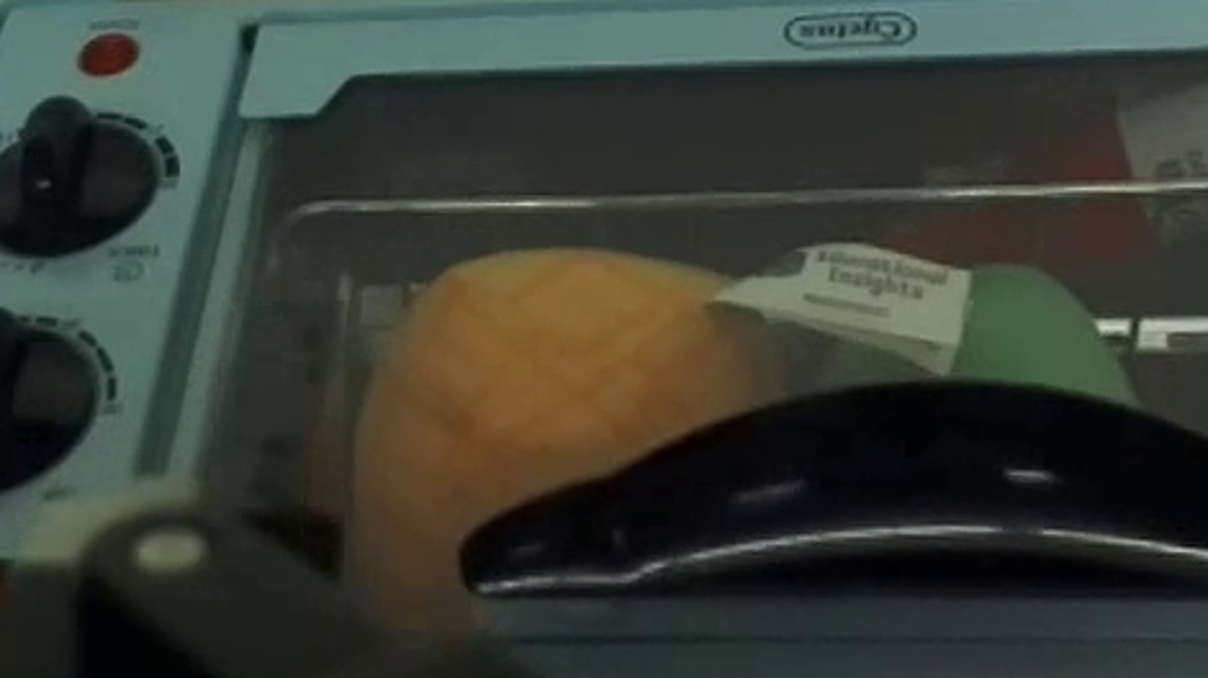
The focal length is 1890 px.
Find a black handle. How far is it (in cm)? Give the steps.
Position in the image: (906, 486)
Opposite edges: (930, 381), (930, 563)
Apparent size = 563 - 381 = 182 px
Actual size: about 2.5 cm
Distance from the camera = focal length * actual size / apparent size = 1890 * 2.5 / 182 = 26.0 cm
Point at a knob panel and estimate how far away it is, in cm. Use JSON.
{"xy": [21, 296], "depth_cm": 35.0}
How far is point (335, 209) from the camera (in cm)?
36.5
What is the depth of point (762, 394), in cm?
31.4
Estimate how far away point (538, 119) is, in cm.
37.5
